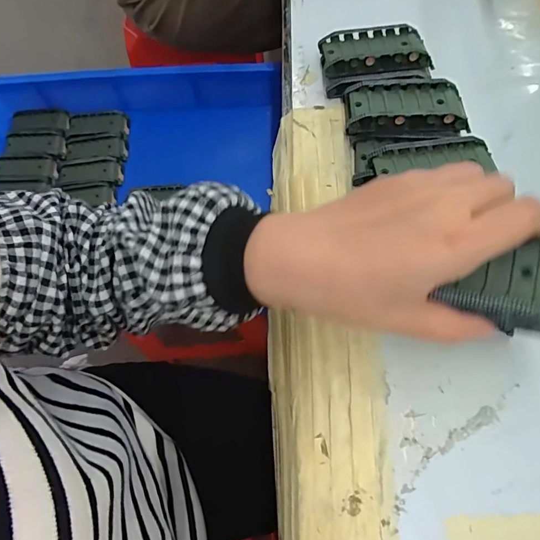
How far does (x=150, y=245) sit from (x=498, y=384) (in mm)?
243

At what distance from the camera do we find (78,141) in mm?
631

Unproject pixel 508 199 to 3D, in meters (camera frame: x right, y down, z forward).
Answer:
(0.114, -0.034, 0.186)

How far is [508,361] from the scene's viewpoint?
0.27 m

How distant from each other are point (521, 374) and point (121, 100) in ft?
2.15

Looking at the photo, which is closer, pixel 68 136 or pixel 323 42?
pixel 323 42

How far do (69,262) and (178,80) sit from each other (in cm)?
45.0

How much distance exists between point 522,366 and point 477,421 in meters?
0.05

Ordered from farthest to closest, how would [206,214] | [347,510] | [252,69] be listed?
[252,69] → [347,510] → [206,214]

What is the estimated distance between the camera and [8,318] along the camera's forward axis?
0.23 m

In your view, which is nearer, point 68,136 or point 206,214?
point 206,214

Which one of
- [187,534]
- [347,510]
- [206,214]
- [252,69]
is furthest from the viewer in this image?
[252,69]

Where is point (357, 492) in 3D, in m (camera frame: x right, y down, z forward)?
(0.054, 0.138, 0.240)

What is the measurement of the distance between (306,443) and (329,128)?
0.845 feet

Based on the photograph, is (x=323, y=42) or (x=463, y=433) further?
(x=323, y=42)

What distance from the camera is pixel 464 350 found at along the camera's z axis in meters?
0.27

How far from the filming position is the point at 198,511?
0.36 metres

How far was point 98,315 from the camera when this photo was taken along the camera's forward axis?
0.26 meters

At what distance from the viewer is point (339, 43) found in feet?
1.18

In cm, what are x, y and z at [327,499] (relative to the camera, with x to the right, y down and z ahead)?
(3.5, 14.2, 23.9)

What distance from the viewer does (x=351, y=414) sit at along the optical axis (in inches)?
9.99

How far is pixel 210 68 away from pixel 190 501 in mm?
576

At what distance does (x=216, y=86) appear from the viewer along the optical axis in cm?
61.9
